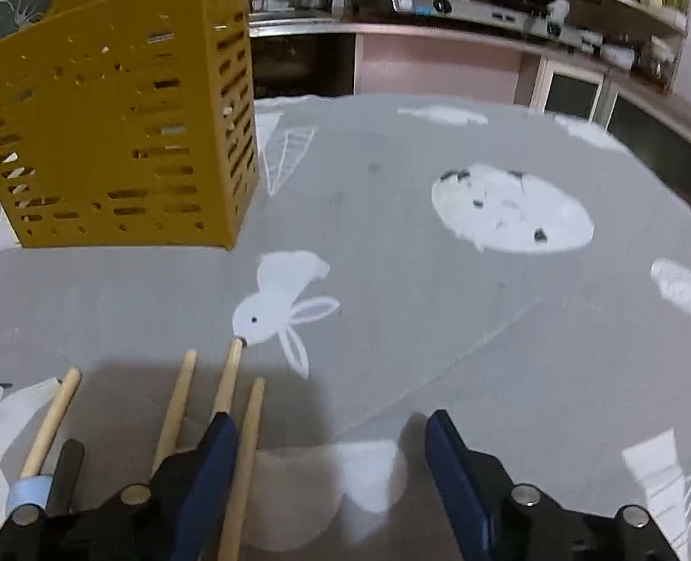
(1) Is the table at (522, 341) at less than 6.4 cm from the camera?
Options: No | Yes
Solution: No
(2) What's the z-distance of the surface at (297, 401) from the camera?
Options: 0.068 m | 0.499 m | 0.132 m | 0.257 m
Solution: 0.132 m
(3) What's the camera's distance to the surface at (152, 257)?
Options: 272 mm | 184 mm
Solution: 184 mm
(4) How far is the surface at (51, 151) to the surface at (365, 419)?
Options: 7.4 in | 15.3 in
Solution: 7.4 in
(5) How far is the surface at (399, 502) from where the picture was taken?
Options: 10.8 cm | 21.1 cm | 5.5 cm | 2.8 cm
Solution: 10.8 cm
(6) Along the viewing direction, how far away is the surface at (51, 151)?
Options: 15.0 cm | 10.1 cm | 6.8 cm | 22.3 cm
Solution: 15.0 cm
